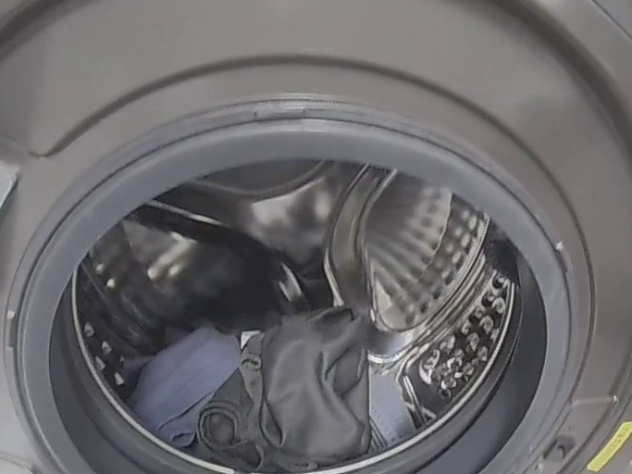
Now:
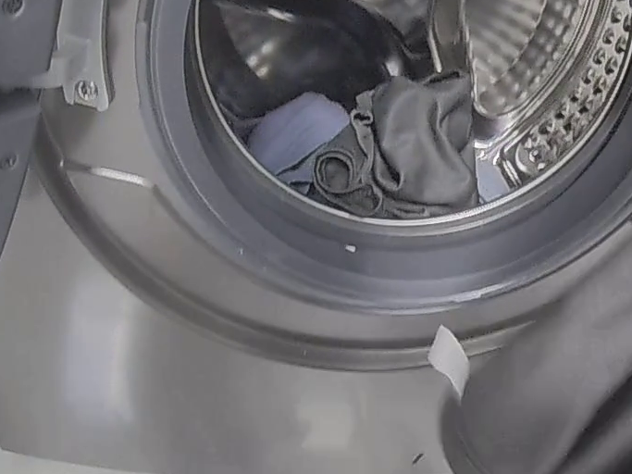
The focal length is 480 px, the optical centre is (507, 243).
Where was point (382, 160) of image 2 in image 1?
[267, 411]
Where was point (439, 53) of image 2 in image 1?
[336, 281]
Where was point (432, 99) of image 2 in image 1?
[319, 350]
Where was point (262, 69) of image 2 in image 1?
[165, 281]
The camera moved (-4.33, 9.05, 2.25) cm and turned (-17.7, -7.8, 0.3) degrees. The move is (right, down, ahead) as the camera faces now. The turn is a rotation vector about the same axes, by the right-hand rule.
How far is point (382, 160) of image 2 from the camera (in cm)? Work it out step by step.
Match in image 1: (267, 411)
Lens distortion: too large to triangulate
Depth by eye: about 39.7 cm
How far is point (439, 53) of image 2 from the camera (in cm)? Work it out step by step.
Match in image 1: (336, 281)
Lens distortion: too large to triangulate
Depth by eye: about 50.8 cm
